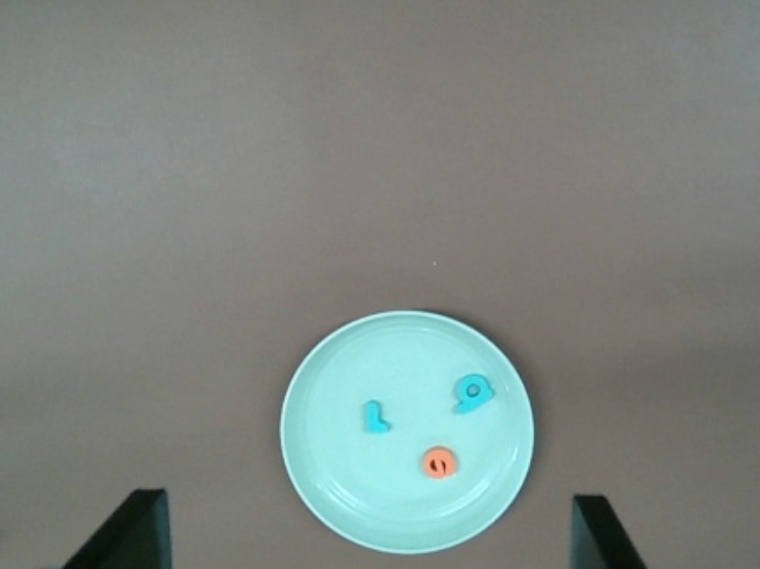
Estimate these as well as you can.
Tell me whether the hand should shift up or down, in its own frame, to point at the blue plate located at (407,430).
Go down.
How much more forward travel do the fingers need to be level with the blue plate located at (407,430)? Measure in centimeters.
Something like 38.0 centimeters.
